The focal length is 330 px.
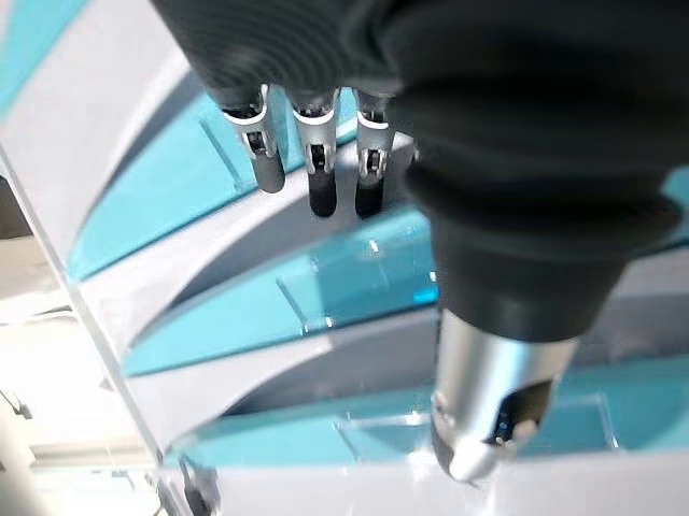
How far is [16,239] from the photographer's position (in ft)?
3.16
